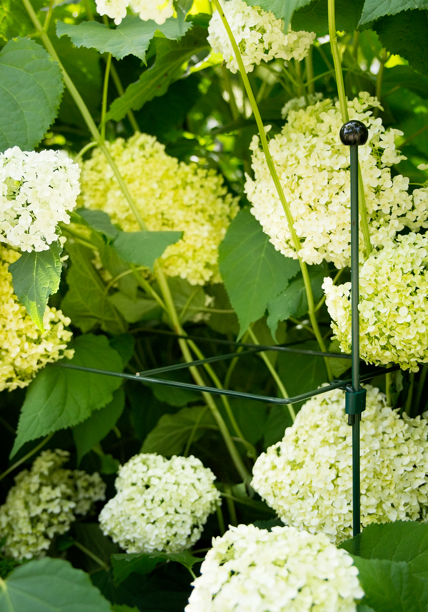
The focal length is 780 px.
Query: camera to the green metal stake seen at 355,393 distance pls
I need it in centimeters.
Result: The green metal stake seen at 355,393 sits about 84.8cm away.
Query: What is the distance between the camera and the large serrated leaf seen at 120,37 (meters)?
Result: 0.931m or so.
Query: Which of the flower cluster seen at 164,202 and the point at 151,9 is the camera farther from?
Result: The flower cluster seen at 164,202 is deeper.
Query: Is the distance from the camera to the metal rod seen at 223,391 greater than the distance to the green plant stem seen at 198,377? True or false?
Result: False
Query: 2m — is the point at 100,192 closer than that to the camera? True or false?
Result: True
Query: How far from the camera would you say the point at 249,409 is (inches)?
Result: About 47.4in.
